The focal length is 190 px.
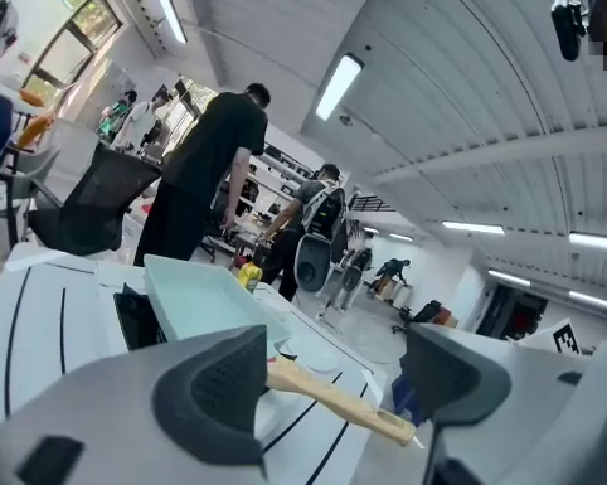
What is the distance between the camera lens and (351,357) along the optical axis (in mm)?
536

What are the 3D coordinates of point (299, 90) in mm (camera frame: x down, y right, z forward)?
(-2195, -146, 2322)

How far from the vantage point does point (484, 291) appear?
372.7 cm

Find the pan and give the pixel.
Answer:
[194, 296]

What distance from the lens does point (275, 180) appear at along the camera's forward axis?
352.8cm

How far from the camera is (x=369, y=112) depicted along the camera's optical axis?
6.993 ft

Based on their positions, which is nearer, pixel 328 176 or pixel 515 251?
pixel 328 176

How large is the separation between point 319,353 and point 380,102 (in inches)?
101.53

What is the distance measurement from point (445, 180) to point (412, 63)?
75.84 inches

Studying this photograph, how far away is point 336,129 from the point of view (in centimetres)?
291.8

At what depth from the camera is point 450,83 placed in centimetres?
107.6

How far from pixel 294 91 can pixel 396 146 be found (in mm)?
1767

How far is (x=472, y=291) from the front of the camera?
3672mm

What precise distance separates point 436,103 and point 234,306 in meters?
2.369

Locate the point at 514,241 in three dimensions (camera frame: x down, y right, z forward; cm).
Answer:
(1.8, 399.6, 230.8)

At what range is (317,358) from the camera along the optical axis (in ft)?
1.487

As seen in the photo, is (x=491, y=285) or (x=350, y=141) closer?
(x=350, y=141)
